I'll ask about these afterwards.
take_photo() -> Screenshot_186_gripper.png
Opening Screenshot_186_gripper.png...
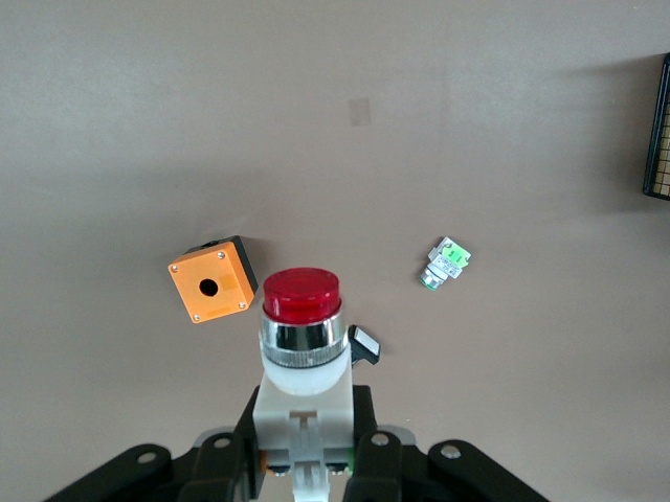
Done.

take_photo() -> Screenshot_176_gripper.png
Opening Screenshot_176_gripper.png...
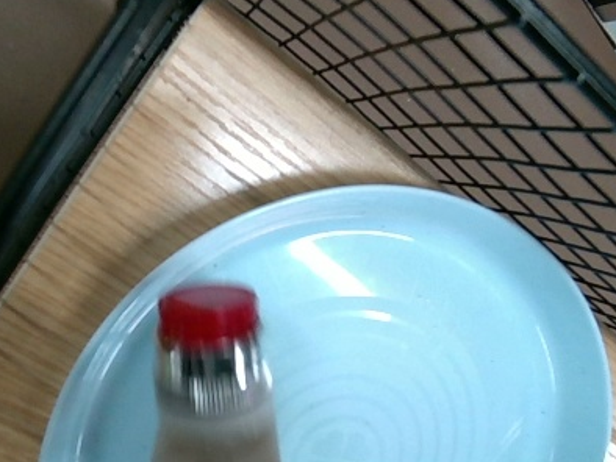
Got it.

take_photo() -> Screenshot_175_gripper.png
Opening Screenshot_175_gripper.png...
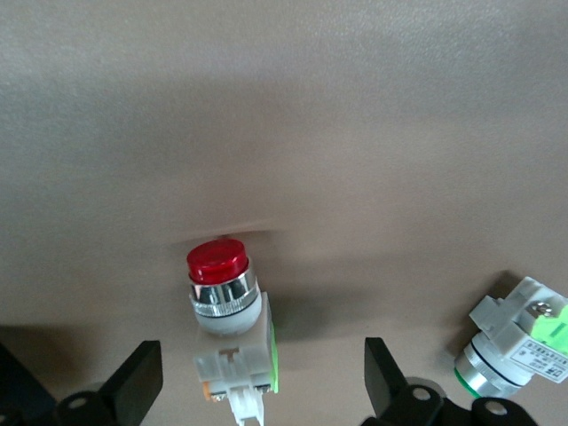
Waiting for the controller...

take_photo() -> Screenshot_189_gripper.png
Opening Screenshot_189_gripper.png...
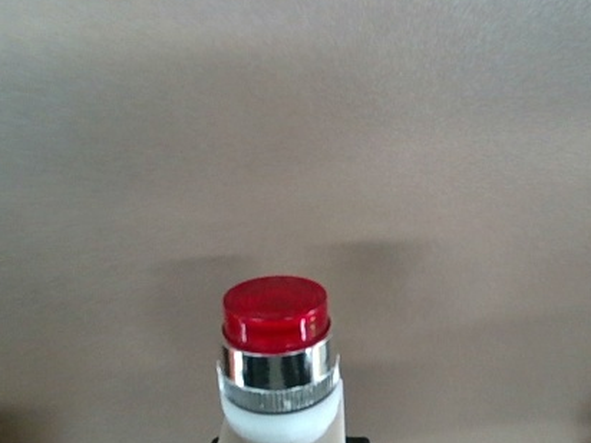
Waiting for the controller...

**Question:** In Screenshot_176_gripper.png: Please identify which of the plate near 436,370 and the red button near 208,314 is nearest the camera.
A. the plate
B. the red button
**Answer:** B

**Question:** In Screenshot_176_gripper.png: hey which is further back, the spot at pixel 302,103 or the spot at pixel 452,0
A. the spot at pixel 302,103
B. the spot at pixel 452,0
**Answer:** A

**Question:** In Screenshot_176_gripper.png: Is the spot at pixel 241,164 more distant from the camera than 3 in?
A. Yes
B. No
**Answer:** A

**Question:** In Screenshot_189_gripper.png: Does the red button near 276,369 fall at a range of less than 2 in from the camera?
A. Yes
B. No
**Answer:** B

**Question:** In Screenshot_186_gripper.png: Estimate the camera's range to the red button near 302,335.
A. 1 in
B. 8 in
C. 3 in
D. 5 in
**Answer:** D

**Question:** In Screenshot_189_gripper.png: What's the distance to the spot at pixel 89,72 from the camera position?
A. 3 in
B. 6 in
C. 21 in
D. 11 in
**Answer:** B

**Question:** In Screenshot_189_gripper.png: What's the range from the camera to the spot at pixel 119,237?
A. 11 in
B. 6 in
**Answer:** B

